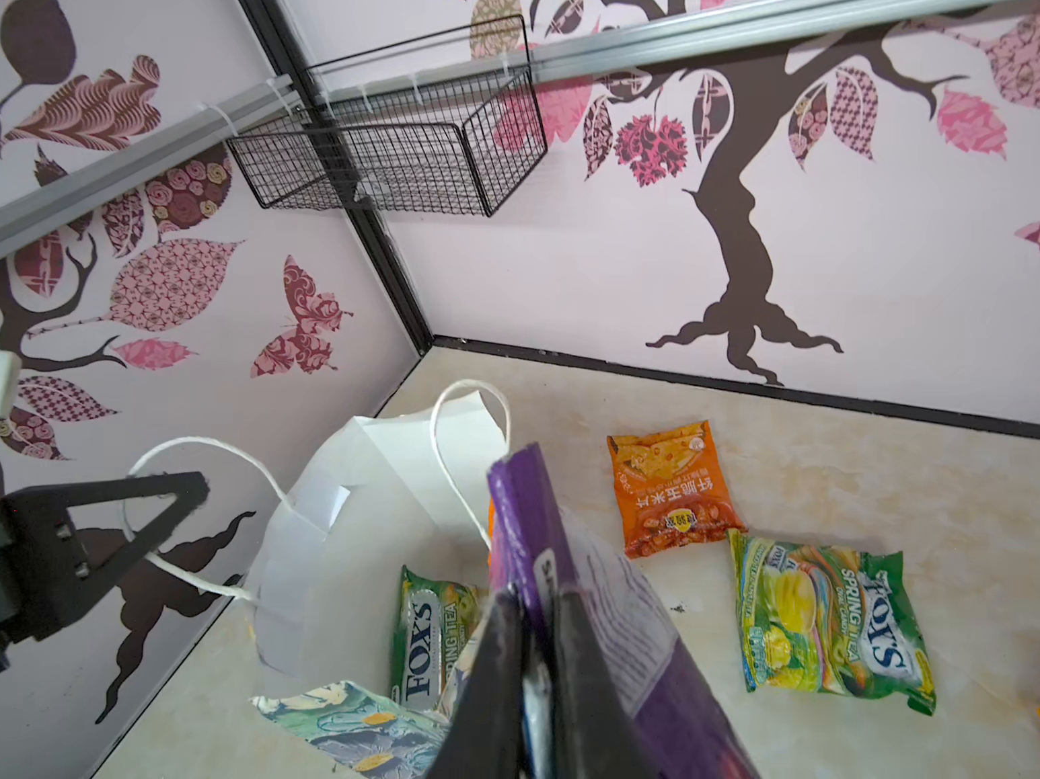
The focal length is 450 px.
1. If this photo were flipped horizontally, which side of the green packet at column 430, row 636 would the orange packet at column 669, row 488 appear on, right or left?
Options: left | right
left
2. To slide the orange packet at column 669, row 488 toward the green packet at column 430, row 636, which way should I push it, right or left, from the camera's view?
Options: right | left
left
